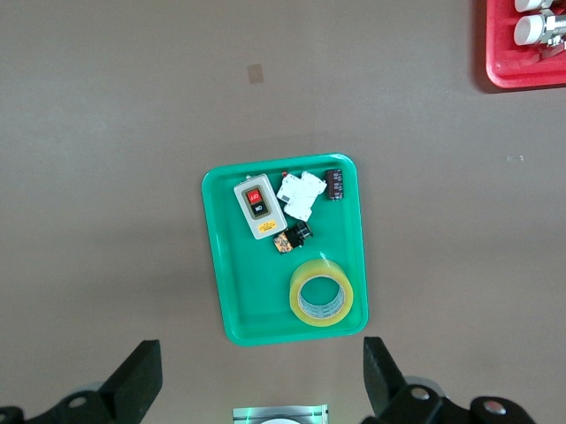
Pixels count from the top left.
Q: For the log: distance between the point at (447,107) and the point at (261,135) (inches)? Number only.
A: 12.6
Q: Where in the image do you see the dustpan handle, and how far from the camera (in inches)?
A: not in this picture
Q: Estimate how far from the lens the point at (162,140) is. [inches] Number only.
A: 23.2
Q: Locate the tape and estimate the distance from the camera (inches).
A: (349,299), 23.4 in
Q: Estimate how far the point at (47,155) lies from the green tray at pixel (240,292) in the physical scene. [inches] Number only.
A: 16.4
